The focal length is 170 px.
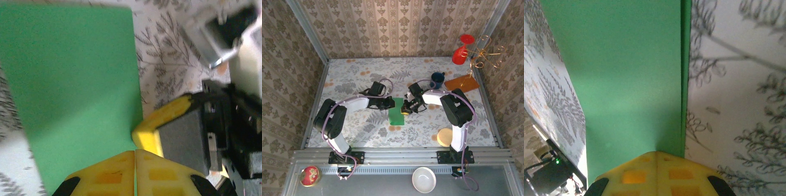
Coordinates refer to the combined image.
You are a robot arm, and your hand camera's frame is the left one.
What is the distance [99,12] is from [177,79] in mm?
115

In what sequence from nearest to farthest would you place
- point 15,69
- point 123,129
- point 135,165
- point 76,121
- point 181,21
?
1. point 135,165
2. point 15,69
3. point 76,121
4. point 123,129
5. point 181,21

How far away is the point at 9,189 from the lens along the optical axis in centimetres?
10.3

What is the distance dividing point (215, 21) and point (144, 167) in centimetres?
9.8

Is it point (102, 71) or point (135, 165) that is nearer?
point (135, 165)

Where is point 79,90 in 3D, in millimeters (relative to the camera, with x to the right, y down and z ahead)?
(-37, -6, 121)

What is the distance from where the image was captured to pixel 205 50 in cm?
11.4

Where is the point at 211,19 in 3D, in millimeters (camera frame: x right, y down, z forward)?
(51, -50, 105)

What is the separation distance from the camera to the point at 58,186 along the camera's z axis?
0.12 metres

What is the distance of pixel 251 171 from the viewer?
98 mm

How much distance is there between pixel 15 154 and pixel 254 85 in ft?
0.54

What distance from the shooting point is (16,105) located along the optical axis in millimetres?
98

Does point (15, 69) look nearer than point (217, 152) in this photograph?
Yes

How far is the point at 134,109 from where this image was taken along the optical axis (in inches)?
6.26

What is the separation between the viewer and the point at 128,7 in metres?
0.14

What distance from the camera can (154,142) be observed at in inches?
5.23

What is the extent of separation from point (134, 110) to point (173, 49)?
0.08 m
